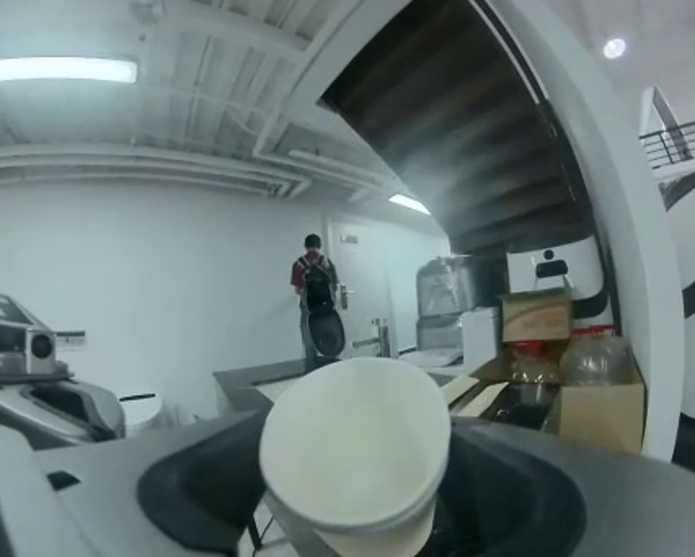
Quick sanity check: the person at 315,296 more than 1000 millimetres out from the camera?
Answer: Yes
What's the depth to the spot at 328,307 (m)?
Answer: About 2.150 metres
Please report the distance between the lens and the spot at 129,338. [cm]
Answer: About 166.9 centimetres
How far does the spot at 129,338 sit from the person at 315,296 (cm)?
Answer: About 166.9 centimetres
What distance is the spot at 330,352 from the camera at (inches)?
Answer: About 77.5 inches
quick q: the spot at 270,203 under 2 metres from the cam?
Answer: No
